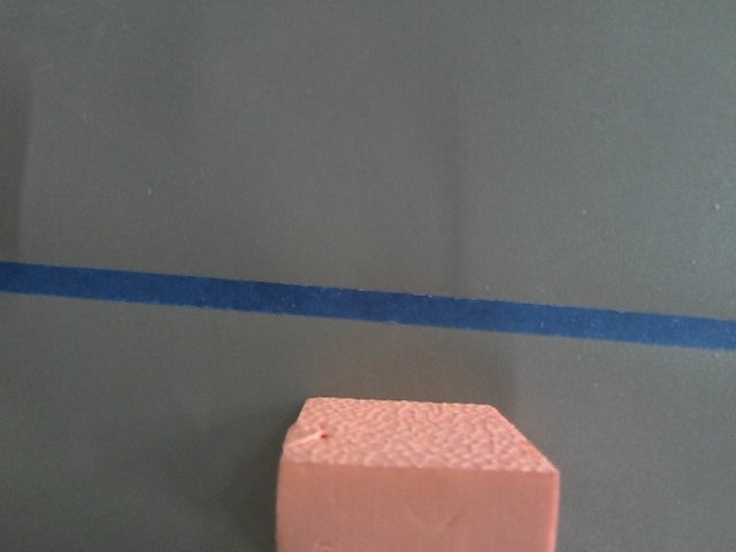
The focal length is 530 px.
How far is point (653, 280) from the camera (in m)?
0.171
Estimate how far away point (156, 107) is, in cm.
17.2
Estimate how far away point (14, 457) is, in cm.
17.0
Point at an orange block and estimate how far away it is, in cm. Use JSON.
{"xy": [382, 476], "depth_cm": 11.1}
